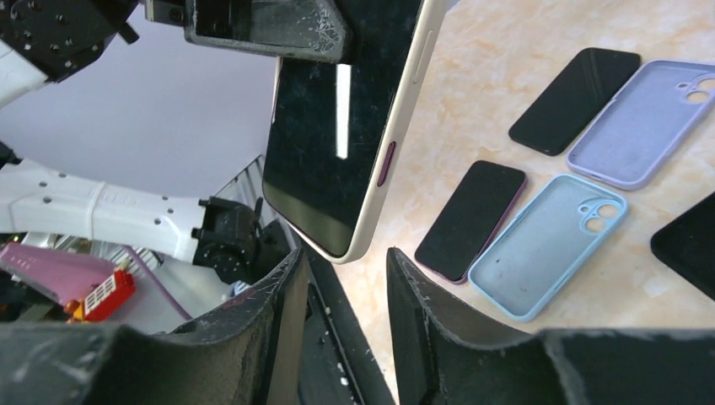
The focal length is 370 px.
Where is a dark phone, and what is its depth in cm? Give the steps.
Location: (599, 71)
Edges: (530, 147), (617, 50)
Apparent span = sqrt((617 - 530)^2 + (147 - 50)^2) = 130 px
True span ≈ 15.1 cm
Distance = focal length * true span / apparent span = 370 * 15.1 / 130 = 43.0 cm
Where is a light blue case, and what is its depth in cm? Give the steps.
Location: (552, 236)
Edges: (493, 301), (598, 186)
Apparent span = sqrt((598 - 493)^2 + (301 - 186)^2) = 156 px
True span ≈ 15.2 cm
Distance = focal length * true span / apparent span = 370 * 15.2 / 156 = 36.1 cm
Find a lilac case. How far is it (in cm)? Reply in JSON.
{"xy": [639, 130], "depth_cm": 36.0}
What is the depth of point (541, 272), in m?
0.342
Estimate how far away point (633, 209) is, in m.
0.329
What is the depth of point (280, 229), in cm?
58.9
